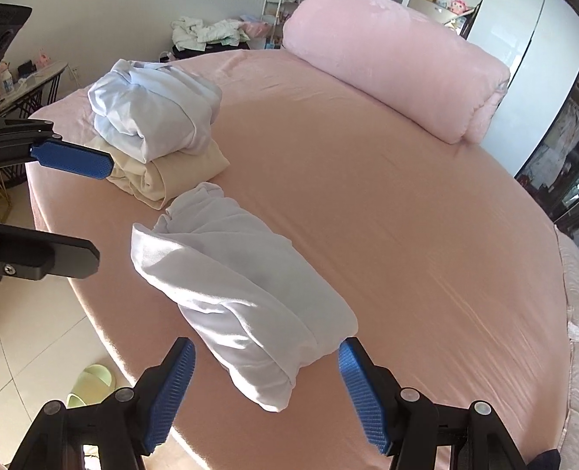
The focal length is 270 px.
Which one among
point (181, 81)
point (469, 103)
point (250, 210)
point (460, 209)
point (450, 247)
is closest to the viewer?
point (181, 81)

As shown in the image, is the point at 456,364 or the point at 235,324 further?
the point at 456,364

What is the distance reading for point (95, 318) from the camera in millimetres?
201

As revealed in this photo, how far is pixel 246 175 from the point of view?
377 mm

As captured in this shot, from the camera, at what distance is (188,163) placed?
30.5cm

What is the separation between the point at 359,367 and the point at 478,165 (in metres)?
0.999

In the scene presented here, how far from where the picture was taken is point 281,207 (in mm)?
352

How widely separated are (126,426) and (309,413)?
0.197 metres

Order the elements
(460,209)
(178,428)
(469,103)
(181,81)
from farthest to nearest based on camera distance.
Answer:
(469,103)
(460,209)
(181,81)
(178,428)

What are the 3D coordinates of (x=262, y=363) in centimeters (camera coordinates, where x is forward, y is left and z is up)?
(16.5, 1.7, -8.6)

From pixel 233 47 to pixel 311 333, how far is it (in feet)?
6.700

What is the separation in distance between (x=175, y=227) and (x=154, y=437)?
0.183 metres

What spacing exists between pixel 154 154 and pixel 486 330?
0.507 meters

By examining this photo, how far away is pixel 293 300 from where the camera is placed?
0.202 metres

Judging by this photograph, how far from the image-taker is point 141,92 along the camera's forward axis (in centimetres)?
23.3

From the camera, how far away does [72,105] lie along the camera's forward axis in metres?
0.443

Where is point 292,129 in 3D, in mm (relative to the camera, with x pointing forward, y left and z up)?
(502, -8, 209)

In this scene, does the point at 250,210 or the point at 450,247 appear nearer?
the point at 250,210

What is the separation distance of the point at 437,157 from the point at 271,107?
0.456 m

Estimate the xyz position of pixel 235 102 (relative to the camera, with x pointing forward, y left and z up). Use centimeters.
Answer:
(53.8, 11.3, 29.8)

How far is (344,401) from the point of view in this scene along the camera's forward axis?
0.702ft

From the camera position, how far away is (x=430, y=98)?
676 millimetres

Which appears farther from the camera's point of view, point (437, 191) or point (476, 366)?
point (437, 191)
